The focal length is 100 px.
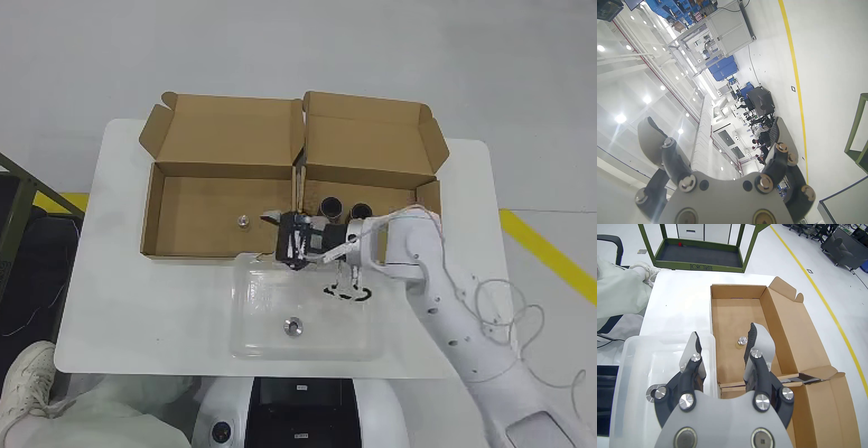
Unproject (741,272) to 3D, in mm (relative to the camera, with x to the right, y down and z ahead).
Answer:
(86, -459, 770)

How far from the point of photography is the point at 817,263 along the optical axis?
2.075 m

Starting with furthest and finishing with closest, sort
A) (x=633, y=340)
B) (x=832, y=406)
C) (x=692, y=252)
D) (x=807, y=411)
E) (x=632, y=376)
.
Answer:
1. (x=692, y=252)
2. (x=832, y=406)
3. (x=632, y=376)
4. (x=807, y=411)
5. (x=633, y=340)

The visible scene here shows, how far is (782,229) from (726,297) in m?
3.831

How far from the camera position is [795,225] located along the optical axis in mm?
2709

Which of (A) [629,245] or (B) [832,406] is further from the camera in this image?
(A) [629,245]

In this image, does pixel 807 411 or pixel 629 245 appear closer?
pixel 807 411

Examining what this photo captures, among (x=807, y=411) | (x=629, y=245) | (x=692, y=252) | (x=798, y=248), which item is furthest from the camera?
(x=798, y=248)

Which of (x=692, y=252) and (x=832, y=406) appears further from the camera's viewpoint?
(x=692, y=252)

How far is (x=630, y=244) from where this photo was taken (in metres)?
1.331

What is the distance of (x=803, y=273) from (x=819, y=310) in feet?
2.640

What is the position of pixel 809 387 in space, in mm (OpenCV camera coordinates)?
(209, 147, 256)

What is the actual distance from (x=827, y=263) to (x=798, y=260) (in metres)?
1.066

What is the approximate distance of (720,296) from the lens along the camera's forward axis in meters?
0.401

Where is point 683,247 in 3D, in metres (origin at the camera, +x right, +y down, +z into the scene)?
(-0.397, -0.717, 0.820)

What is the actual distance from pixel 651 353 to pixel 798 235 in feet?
14.410

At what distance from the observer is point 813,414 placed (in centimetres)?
22.7

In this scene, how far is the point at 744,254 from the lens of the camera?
1.658 metres

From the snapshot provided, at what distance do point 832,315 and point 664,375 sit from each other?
6.678ft

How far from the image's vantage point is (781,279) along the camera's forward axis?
0.392m

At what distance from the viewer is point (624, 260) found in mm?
1185

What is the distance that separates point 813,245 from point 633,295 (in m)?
4.135

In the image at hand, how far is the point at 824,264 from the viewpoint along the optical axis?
2149 millimetres
